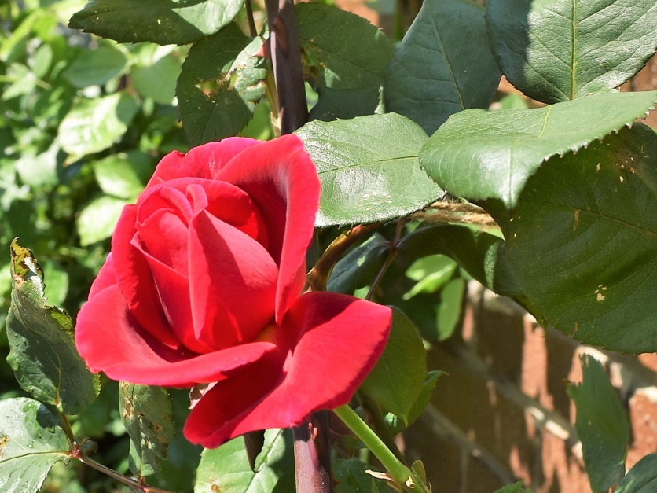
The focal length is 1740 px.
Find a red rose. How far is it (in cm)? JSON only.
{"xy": [228, 292], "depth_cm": 51.1}
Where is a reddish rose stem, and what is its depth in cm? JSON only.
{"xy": [316, 425], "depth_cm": 61.2}
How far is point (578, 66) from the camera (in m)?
0.57
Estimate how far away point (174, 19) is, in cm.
67.0
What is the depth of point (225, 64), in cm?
69.5
